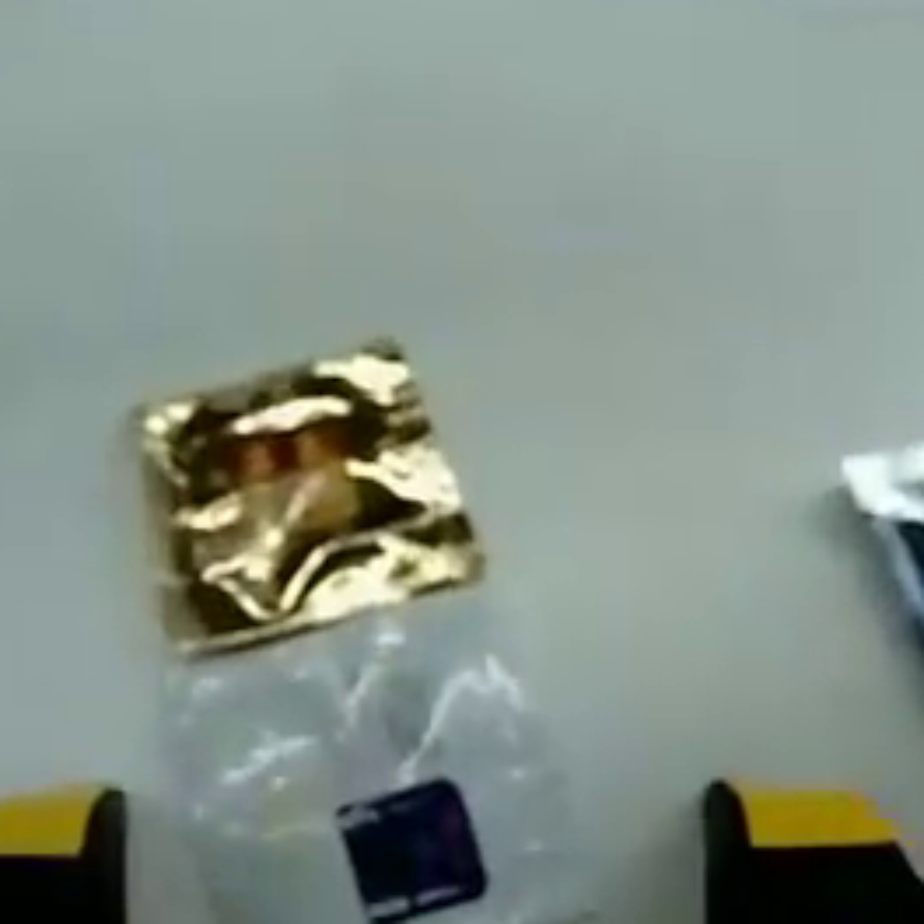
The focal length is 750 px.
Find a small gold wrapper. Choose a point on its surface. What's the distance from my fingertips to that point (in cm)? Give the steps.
Where the fingertips would meet: at (373, 763), depth ≈ 12.4 cm
Small gold wrapper: at (299, 481), depth ≈ 15.5 cm
Ahead = object depth - fingertip depth = 15.5 - 12.4 = 3.1 cm
Right of the fingertips ≈ -1.6 cm
Down from the fingertips ≈ -5.0 cm
Distance = √(ahead² + right² + down²) = √(3.1² + (-1.6)² + (-5.0)²) = 6.1 cm
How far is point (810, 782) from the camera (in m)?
0.116
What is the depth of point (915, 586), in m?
0.133
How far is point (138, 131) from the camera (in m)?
0.233
